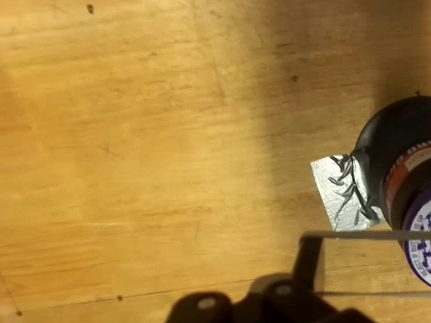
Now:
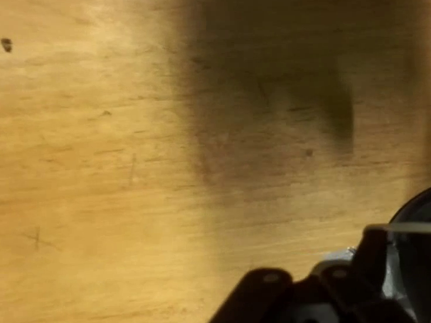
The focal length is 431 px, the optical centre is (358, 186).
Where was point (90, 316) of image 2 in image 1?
[143, 214]
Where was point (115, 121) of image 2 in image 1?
[159, 59]
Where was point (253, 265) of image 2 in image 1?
[260, 172]
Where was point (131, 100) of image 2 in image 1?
[169, 43]
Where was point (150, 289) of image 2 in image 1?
[185, 191]
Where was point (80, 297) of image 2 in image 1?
[137, 198]
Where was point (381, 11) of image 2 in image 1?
out of view
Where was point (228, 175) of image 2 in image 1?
[237, 98]
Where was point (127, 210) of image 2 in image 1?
[168, 127]
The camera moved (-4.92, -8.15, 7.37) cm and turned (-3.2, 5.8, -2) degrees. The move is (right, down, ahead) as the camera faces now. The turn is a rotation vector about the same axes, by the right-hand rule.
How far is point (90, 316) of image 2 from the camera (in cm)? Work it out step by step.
In image 1: (143, 214)
Lens distortion: small
Corrected for the turn = (143, 214) rotated by (3.2, -5.8, 2) degrees = (85, 182)
Parallax in y = 182 - 316 = -134 px
Pixels from centre = 182 - 186 = -4 px
Depth = (focal length × move down - pixels from centre × move ahead) / parallax = (431 × (-8.15) - (-4) × 7.37) / (-134) = (-3512.65 - (-29.48)) / (-134) = -3483.17 / (-134) = 26.0 cm
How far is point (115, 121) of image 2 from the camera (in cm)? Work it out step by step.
In image 1: (159, 59)
Lens distortion: small
Corrected for the turn = (159, 59) rotated by (3.2, -5.8, 2) degrees = (104, 16)
Parallax in y = 16 - 121 = -105 px
Pixels from centre = 16 - 186 = -170 px
Depth = (focal length × move down - pixels from centre × move ahead) / parallax = (431 × (-8.15) - (-170) × 7.37) / (-105) = (-3512.65 - (-1252.9)) / (-105) = -2259.75 / (-105) = 21.5 cm
